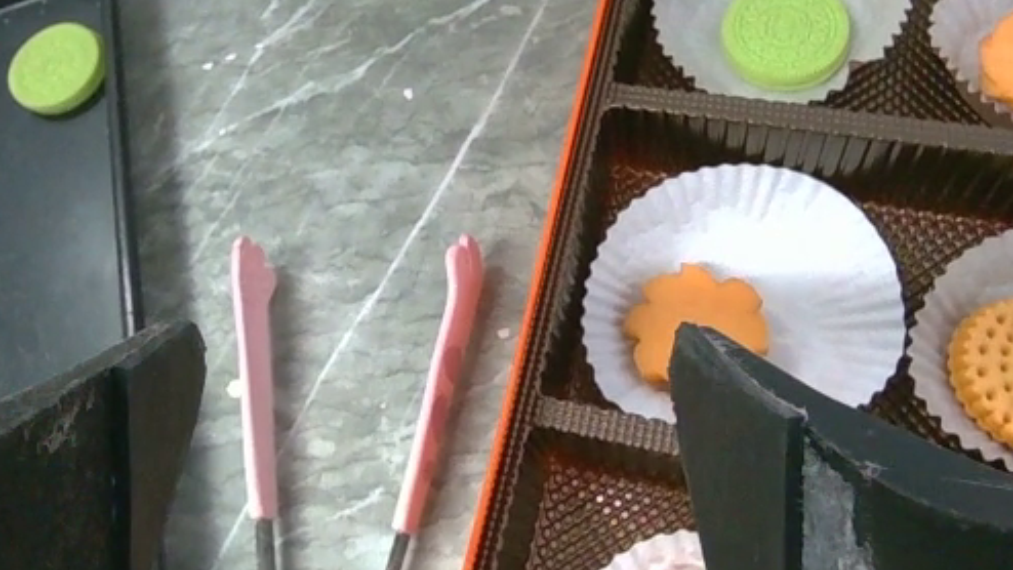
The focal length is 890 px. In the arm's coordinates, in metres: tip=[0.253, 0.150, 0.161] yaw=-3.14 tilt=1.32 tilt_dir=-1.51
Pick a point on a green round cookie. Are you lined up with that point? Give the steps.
Green round cookie: at (788, 23)
Where the gripper would land, going straight down: (547, 479)
Gap right in the picture ~ 0.091 m
Gap up in the picture ~ 0.158 m
Picture right, in the arm's axes = (cos(yaw), sin(yaw)) = (cos(-3.14), sin(-3.14)) = (-1.000, -0.002)
Picture up, in the arm's axes = (-sin(yaw), cos(yaw)) = (0.002, -1.000)
Move = gap right * picture right + gap up * picture up = 0.091 * (-1.000, -0.002) + 0.158 * (0.002, -1.000) = (-0.091, -0.158) m
Target = tip + move = (0.253, 0.150) + (-0.091, -0.158) = (0.162, -0.008) m
Length of the move = sqrt((-0.091)**2 + (-0.158)**2) = 0.182 m
Lined up (within 0.02 m)? 0.182 >= 0.02, so no
